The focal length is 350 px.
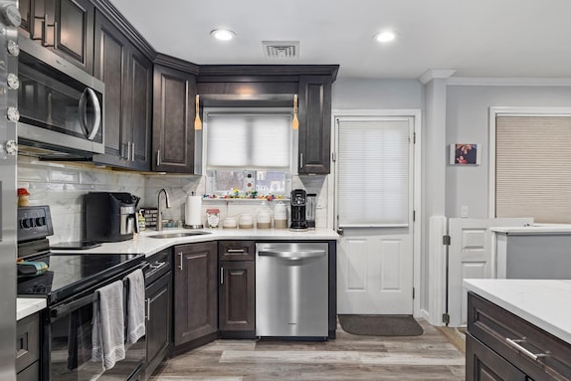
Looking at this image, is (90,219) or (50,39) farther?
(90,219)

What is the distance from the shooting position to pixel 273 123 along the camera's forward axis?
363cm

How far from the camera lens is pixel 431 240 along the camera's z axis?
349 centimetres

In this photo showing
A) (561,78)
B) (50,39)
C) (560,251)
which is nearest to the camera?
(50,39)

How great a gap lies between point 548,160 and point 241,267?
3.27m

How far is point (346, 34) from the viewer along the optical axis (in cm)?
263

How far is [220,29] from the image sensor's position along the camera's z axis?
256 cm

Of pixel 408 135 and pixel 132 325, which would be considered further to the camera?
pixel 408 135

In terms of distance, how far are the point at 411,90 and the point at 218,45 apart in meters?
2.03

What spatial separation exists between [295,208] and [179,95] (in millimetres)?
1475

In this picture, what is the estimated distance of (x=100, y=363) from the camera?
156 cm

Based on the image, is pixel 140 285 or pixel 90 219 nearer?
pixel 140 285

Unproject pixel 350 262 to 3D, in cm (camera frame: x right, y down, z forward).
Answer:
(68, 75, 367)

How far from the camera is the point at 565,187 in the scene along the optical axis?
3.57 metres

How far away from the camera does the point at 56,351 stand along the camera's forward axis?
1245 millimetres

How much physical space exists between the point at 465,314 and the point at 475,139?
5.76ft

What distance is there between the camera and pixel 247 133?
3.63 m

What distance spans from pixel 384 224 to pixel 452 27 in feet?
6.27

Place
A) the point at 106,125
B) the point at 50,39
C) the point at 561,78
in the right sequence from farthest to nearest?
the point at 561,78, the point at 106,125, the point at 50,39

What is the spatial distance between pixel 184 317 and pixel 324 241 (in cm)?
127

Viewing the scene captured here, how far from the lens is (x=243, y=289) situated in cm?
299

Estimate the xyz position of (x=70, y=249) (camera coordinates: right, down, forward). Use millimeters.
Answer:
(-1321, 361, 2174)

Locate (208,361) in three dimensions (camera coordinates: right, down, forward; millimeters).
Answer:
(-581, 1291, 2645)
